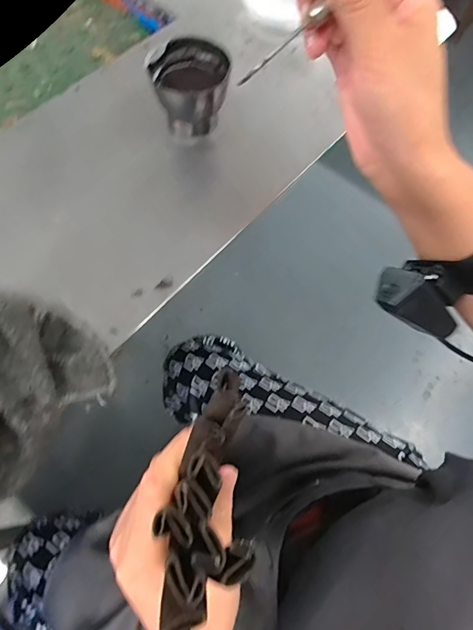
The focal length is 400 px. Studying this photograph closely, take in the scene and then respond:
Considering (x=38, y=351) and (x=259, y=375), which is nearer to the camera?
(x=38, y=351)

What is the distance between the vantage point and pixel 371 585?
0.217 m

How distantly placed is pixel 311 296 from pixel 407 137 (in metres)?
1.073

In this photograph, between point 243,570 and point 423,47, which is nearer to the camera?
point 243,570

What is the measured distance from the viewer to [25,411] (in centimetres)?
23.6

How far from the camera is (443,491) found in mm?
299

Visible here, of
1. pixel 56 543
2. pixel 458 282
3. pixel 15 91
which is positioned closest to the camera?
pixel 458 282

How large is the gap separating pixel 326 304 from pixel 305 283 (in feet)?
0.306

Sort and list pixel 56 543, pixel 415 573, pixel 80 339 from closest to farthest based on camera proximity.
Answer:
1. pixel 415 573
2. pixel 80 339
3. pixel 56 543

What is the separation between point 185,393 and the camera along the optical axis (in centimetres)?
56.2

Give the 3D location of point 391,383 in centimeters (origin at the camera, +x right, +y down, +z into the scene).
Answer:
(47.8, 21.2, 124.0)

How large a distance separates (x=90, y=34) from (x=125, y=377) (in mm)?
925

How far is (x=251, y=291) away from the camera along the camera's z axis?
4.259ft

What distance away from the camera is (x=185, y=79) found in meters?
0.328

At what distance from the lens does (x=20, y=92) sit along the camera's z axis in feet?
1.257

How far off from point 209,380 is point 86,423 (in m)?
0.755

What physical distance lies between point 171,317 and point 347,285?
0.548 m

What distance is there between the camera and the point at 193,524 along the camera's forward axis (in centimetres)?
14.3

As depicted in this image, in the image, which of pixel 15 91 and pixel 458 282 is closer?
pixel 458 282

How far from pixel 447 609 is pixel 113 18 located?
55.8 cm

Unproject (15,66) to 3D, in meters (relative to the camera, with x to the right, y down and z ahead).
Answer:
(-0.218, -0.245, 0.396)

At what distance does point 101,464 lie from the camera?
115.2 cm

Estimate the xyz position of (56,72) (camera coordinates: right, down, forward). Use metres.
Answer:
(-0.178, -0.239, 0.396)
